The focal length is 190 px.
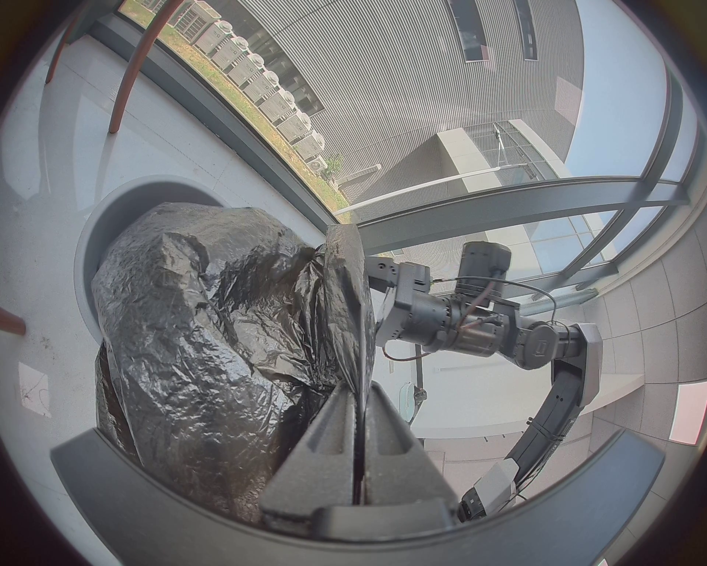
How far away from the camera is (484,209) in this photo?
71.7cm

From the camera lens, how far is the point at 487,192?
28.43 inches

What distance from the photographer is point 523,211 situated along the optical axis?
632 millimetres

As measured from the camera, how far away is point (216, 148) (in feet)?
1.335

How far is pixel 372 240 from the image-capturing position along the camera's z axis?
3.028 feet

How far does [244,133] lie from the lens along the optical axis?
44.3 centimetres

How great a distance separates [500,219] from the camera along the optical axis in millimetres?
675

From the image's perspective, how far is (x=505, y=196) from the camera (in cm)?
68.4
